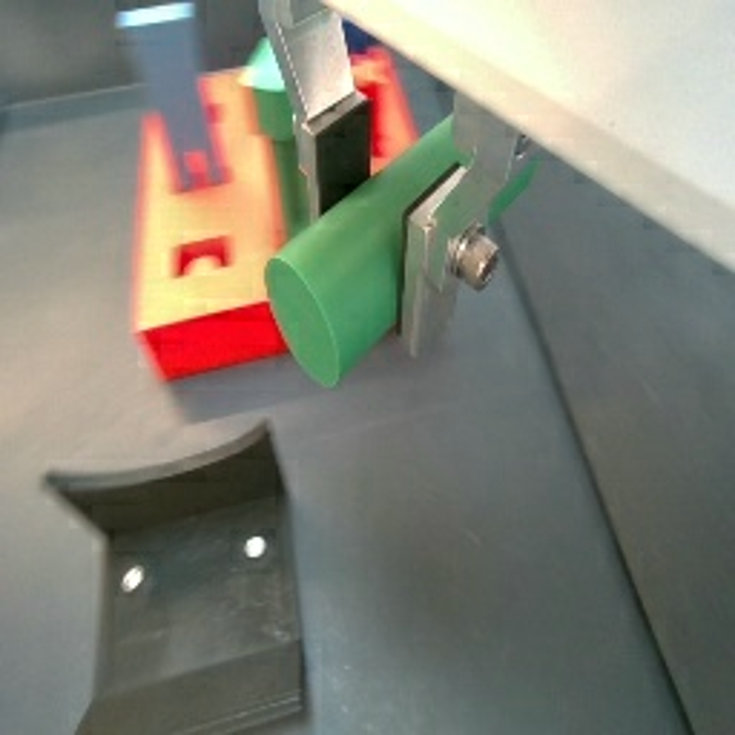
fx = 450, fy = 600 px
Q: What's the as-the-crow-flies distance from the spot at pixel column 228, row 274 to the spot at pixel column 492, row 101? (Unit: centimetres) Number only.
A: 28.3
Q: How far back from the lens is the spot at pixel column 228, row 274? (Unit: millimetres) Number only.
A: 327
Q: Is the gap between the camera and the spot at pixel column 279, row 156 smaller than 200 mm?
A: no
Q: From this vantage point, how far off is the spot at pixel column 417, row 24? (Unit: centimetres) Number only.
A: 7.3
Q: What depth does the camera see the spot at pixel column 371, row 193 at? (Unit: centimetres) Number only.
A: 13.4
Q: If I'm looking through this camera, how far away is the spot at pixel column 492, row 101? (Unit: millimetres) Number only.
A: 70
